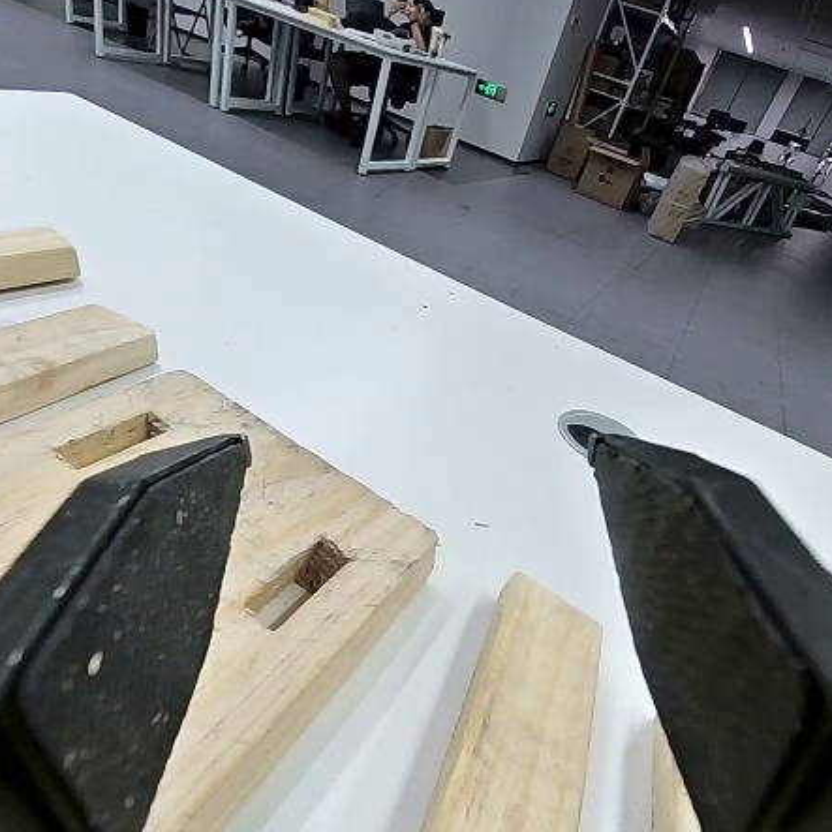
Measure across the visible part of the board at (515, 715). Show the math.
Actual size ≈ 3.7 cm
Edge pixels: (466, 700), (589, 740)
Apparent size = sqrt((589 - 466)^2 + (740 - 700)^2) = 129 px
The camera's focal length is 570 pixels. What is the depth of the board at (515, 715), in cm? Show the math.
Depth = focal length * actual size / apparent size = 570 * 3.7 / 129 = 16.3 cm
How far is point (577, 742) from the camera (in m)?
0.164
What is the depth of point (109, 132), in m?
0.574
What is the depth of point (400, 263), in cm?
49.8
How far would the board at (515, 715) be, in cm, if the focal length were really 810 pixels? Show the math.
Depth = focal length * actual size / apparent size = 810 * 3.7 / 129 = 23.2 cm
